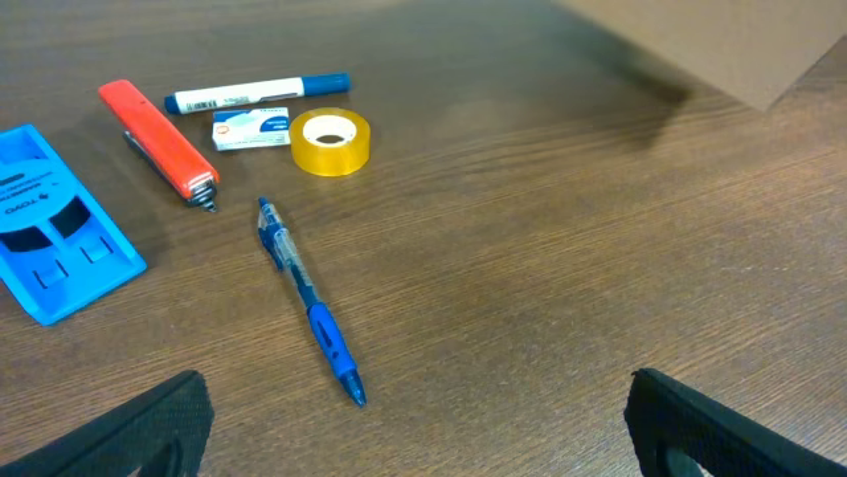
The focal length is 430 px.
What distance along the pointing axis separates the jaws from the blue cap at (322, 84)? A rough figure will do.
=> 30 cm
Find the offset of the yellow tape roll from the fingertip point, expressed in the gripper frame. A rough figure will do.
=> 7 cm to the left, then 0 cm up, then 25 cm forward
How much reach is still needed along the approach axis to get level with the blue pen at (274, 236)? A rough figure will do.
=> 16 cm
Does reaching the blue pen at (274, 236) mean moving the hand left or right?
=> left
left or right of the jaws: the blue cap at (322, 84)
=> left
Looking at the wrist feed, should the fingers be moved up or down to point at the blue cap at (322, 84)?
=> up
